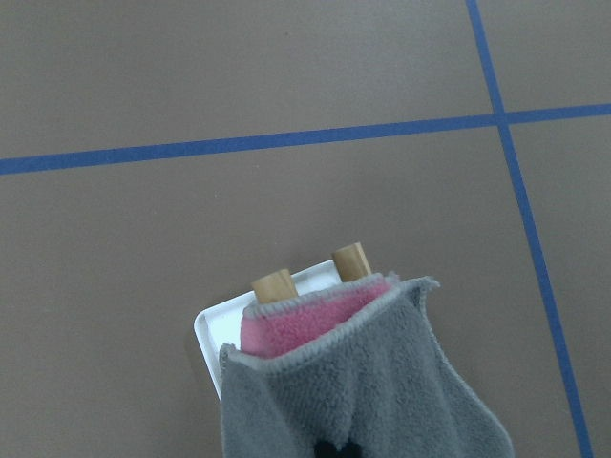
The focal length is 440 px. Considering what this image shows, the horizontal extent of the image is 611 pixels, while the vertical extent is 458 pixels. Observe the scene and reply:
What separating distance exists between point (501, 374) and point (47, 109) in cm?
35.4

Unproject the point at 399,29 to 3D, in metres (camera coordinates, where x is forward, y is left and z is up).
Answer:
(0.352, -0.074, 0.161)

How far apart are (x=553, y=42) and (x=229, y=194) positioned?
0.312 m

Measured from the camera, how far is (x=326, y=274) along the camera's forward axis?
0.979ft

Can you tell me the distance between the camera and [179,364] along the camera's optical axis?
271 millimetres

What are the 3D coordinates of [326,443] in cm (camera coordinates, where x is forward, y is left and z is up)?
(15.6, -0.7, -7.4)

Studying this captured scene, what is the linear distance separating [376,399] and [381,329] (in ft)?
0.082

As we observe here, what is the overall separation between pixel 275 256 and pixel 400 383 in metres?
0.144

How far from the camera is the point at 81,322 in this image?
0.865ft

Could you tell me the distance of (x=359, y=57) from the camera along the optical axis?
1.112ft

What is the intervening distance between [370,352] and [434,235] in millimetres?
181

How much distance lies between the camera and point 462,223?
0.331 meters

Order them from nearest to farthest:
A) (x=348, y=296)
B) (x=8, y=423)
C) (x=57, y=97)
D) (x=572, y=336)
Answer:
(x=348, y=296), (x=8, y=423), (x=57, y=97), (x=572, y=336)

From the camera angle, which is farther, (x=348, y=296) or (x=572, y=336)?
(x=572, y=336)

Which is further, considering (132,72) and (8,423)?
(132,72)

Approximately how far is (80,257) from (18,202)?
0.163 feet

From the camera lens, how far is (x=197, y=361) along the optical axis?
10.75 inches

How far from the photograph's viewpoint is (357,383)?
0.158 metres

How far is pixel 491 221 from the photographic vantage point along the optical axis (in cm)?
33.6

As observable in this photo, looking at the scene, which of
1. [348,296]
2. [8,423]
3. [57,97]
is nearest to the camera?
[348,296]

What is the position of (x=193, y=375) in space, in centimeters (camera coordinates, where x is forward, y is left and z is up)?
(27.1, 6.9, -8.8)

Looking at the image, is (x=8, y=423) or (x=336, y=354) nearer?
(x=336, y=354)

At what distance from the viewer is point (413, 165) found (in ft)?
1.088
